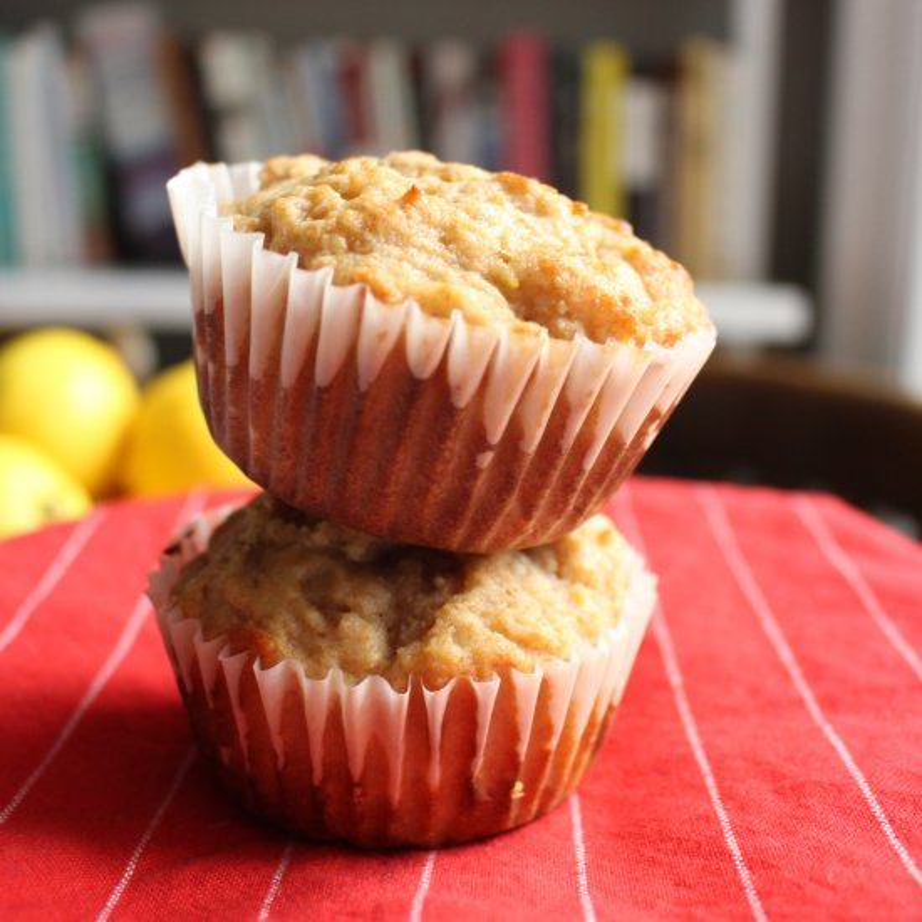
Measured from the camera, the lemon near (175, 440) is 97 centimetres away.
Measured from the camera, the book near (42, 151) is 140 centimetres away.
